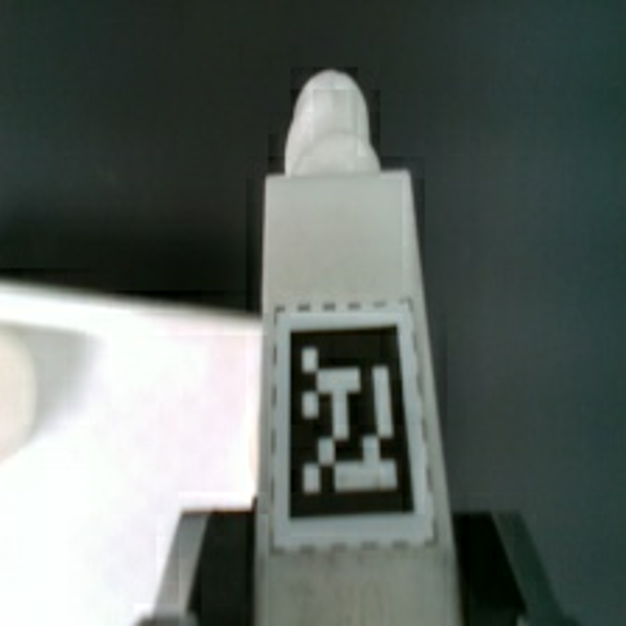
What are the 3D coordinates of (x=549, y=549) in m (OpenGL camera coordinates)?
(0.106, -0.062, -0.203)

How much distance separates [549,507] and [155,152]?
0.19 m

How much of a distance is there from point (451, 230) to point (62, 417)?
16.8 centimetres

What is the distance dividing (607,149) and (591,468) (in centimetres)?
8.3

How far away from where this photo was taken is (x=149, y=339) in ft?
0.59

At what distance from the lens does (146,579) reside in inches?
7.21

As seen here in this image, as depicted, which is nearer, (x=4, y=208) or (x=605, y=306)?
(x=4, y=208)

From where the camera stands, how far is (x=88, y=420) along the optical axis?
179 millimetres

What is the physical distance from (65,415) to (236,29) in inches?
4.41

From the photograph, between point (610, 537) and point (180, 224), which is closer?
point (180, 224)

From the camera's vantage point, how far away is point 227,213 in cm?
18.5

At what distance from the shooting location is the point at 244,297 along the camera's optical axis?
186 mm

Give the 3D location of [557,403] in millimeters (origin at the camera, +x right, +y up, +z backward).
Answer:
(109, -25, -202)

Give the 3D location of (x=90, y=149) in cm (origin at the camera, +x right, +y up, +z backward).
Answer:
(-9.1, 3.6, -17.8)

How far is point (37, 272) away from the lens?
177mm

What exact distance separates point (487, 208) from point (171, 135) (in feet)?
0.45

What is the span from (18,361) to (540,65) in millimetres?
230

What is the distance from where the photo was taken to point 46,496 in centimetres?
17.8

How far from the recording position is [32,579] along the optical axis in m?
0.18

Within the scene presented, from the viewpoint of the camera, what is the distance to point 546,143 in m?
0.20
